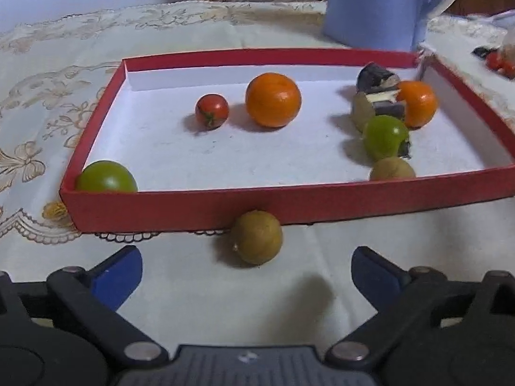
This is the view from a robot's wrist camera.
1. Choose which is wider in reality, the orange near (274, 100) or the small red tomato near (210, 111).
The orange
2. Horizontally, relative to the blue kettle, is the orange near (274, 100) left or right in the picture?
Left
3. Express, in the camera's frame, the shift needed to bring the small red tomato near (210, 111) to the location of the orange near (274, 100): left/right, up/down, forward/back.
Right 4.7 centimeters, up 0.7 centimeters and back 0.4 centimeters
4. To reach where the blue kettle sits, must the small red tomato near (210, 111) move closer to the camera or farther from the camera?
Farther
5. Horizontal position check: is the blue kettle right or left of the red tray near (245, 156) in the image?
Right
